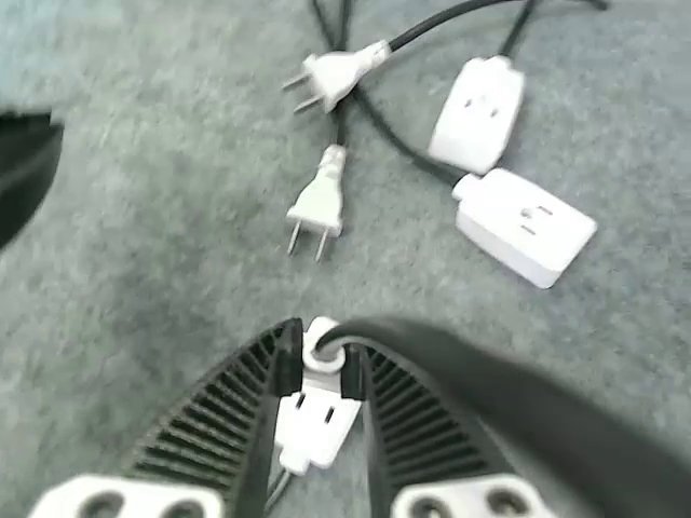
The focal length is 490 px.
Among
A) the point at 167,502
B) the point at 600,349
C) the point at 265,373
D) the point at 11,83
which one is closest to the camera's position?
the point at 167,502

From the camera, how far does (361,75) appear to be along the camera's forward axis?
0.760 ft

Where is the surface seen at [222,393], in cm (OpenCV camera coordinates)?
(-2.7, 2.7, 9.9)

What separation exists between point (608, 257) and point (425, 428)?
0.165 meters

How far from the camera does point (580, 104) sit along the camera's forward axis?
240 millimetres

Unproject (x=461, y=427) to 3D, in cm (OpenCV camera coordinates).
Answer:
(1.9, 3.1, 9.0)

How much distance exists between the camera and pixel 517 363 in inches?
7.95

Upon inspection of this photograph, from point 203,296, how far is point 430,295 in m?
0.099

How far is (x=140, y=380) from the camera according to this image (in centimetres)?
20.3

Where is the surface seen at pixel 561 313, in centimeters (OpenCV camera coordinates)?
(8.9, 2.3, 21.2)

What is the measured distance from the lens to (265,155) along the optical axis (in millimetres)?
232

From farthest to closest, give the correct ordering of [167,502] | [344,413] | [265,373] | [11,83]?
1. [11,83]
2. [344,413]
3. [265,373]
4. [167,502]

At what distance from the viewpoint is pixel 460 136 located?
209 mm

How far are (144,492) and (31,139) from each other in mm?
134

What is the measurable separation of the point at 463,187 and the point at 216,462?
16.2 cm

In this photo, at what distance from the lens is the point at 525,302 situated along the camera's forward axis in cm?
21.3

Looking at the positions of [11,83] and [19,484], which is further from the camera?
[11,83]

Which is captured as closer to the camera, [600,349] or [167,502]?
[167,502]

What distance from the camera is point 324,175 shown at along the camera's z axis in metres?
0.218

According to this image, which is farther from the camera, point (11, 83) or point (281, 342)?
point (11, 83)

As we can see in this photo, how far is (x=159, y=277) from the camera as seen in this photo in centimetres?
21.5

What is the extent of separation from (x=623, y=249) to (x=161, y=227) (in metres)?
0.209

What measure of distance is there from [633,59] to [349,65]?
14.6cm
